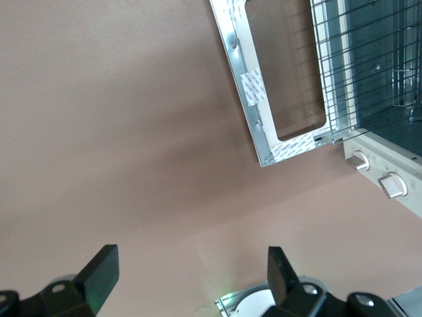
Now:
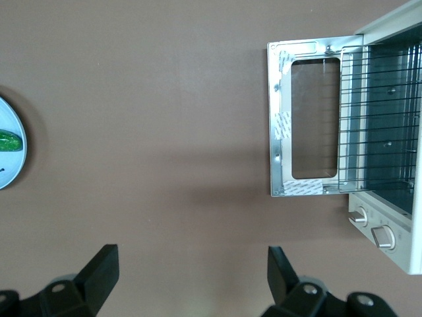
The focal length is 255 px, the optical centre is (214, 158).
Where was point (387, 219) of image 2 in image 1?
[394, 167]
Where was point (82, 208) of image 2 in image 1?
[63, 243]
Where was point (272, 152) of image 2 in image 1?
[250, 121]
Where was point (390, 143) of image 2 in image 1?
[378, 67]
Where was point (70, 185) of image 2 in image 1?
[38, 227]
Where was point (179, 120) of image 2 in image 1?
[129, 117]
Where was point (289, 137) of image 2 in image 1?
[264, 98]
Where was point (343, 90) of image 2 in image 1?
[316, 21]
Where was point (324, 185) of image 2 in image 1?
[316, 138]
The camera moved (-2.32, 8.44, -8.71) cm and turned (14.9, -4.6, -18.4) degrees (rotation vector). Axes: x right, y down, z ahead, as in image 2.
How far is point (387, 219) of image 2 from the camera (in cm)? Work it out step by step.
Same point in image 1: (394, 167)
Lens distortion: small
With the camera's turn undone = (394, 167) rotated by (-14.9, 4.6, 18.4) degrees = (417, 307)
Shift in y = 307 − 219 = 88 px
Pixels from centre = 307 − 158 = 149 px
Depth = (focal length × move down − pixels from centre × move ahead) ÷ shift = (255 × 8.44 − 149 × (-8.71)) ÷ 88 = (2152.2 − (-1297.79)) ÷ 88 = 3449.99 ÷ 88 = 39.2 cm
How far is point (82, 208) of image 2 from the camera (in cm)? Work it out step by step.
Same point in image 1: (63, 243)
Lens distortion: small
With the camera's turn undone = (63, 243) rotated by (-14.9, 4.6, 18.4) degrees = (45, 263)
Shift in y = 263 − 208 = 55 px
Pixels from centre = 263 − 158 = 105 px
Depth = (focal length × move down − pixels from centre × move ahead) ÷ shift = (255 × 8.44 − 105 × (-8.71)) ÷ 55 = (2152.2 − (-914.55)) ÷ 55 = 3066.75 ÷ 55 = 55.8 cm
